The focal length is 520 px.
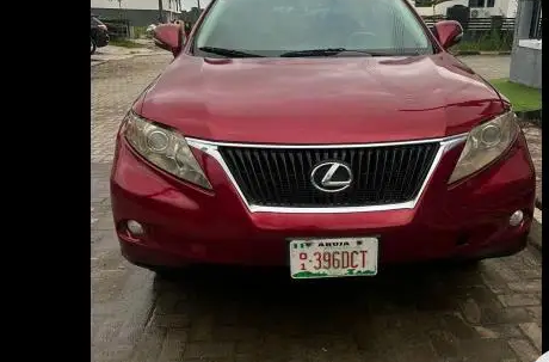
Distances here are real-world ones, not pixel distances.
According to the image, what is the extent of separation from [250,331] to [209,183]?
752mm

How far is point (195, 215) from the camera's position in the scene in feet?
6.11

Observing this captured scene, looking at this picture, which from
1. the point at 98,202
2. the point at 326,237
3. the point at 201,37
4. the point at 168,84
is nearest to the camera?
the point at 326,237

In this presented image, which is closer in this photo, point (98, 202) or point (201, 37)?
point (201, 37)

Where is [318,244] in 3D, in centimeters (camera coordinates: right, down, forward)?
(15, 22, 181)

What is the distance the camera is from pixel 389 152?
5.96ft

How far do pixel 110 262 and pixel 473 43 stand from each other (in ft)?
49.7

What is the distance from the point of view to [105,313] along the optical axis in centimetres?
249

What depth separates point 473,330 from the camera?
2205mm

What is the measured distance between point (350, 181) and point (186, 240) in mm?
622

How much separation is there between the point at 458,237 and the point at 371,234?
0.35m

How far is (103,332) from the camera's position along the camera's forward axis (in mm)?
2348

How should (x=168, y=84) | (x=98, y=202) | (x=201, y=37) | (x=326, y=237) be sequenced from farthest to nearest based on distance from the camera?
1. (x=98, y=202)
2. (x=201, y=37)
3. (x=168, y=84)
4. (x=326, y=237)

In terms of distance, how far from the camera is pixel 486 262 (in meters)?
2.75

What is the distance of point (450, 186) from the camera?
184 cm

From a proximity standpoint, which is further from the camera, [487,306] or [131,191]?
[487,306]

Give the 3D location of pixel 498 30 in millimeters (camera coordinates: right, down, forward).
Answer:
(7500, -5032, 16526)

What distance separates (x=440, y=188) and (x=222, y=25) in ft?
5.77

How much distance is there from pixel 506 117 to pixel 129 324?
1846 millimetres

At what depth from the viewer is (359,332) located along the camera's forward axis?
2206 millimetres

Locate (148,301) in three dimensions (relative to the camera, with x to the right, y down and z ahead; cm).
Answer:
(-59, 57, 256)

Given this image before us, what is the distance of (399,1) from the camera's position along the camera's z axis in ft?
10.5
